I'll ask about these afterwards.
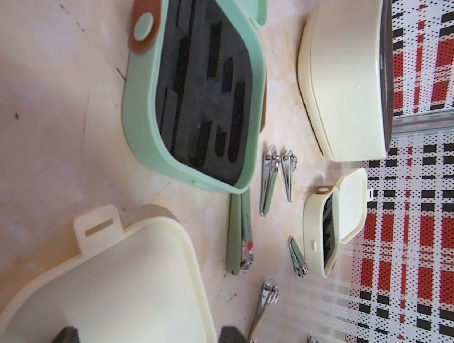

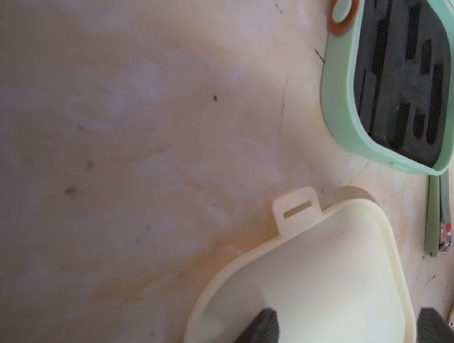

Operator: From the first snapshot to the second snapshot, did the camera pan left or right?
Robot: Left
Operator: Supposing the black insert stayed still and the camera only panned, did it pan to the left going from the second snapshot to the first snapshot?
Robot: No
